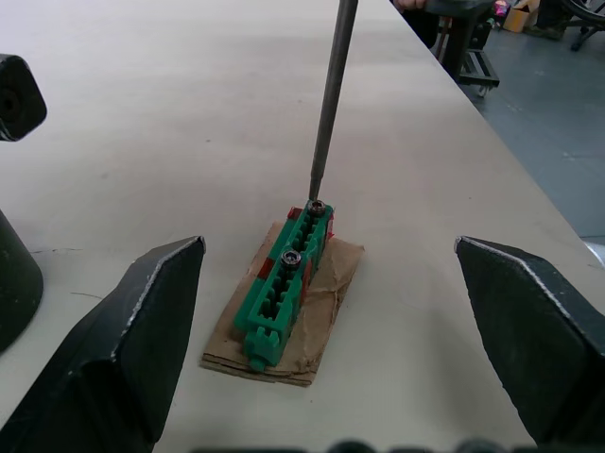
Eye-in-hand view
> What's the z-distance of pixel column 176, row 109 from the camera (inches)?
7.6 in
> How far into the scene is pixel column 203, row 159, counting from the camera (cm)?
16.0 cm
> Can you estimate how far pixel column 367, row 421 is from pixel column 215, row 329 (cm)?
4.4 cm
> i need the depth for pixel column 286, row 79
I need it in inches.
8.8 in
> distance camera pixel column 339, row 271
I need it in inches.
4.5 in
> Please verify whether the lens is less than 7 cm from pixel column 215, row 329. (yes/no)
no
